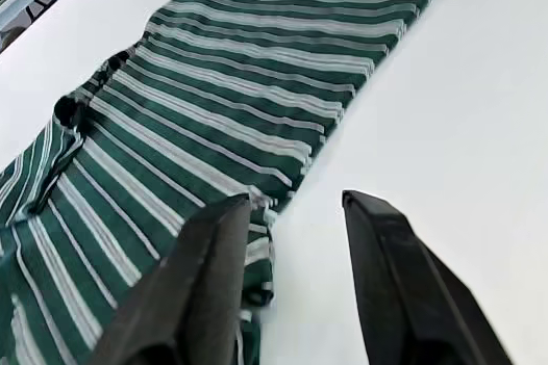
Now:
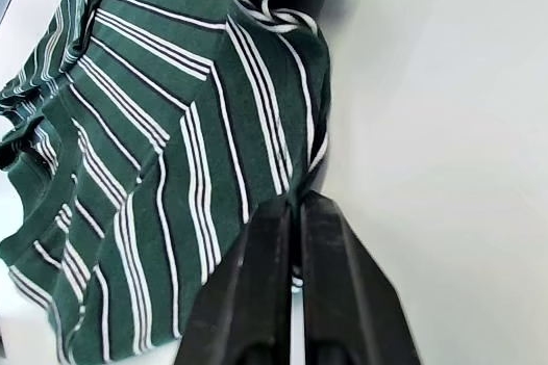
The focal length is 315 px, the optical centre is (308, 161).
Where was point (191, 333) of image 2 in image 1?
on the gripper
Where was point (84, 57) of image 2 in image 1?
[37, 219]
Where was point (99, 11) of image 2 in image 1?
[64, 181]
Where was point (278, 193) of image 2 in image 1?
out of view
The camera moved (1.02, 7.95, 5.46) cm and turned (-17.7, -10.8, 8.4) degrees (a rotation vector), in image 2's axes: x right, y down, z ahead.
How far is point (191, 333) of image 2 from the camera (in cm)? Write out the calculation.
Match in image 1: it moves with the camera, so can't triangulate
Estimated depth ~ 5.6 cm
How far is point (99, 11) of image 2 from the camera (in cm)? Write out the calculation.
Match in image 1: (64, 181)
Lens distortion: small
Corrected for the turn = (64, 181) rotated by (17.7, 10.8, -8.4) degrees = (144, 114)
Disparity in y = 114 - 11 = 103 px
Pixels from centre = 114 - 161 = -47 px
Depth = (focal length * move down - pixels from centre * move ahead) / disparity = (315 * 7.95 - (-47) * 5.46) / 103 = (2504.25 - (-256.62)) / 103 = 2760.87 / 103 = 26.8 cm
